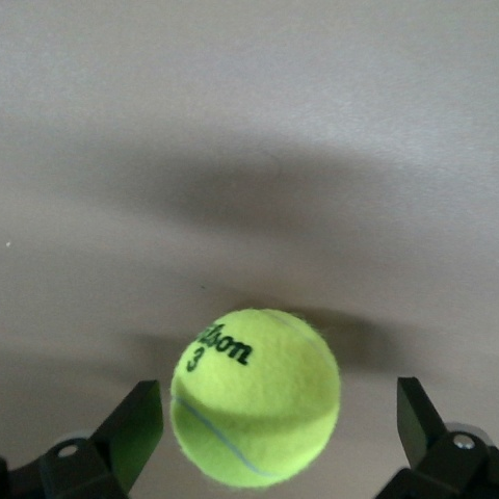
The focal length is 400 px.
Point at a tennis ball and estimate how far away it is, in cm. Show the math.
Location: (255, 387)
Edges: (172, 398), (339, 398)
Size in pixels = 339 - 172 = 167 px
Actual size: about 6.4 cm
Distance from the camera = focal length * actual size / size in pixels = 400 * 6.4 / 167 = 15.3 cm
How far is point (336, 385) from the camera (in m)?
0.16
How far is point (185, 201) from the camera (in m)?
0.18
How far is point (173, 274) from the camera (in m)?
0.19
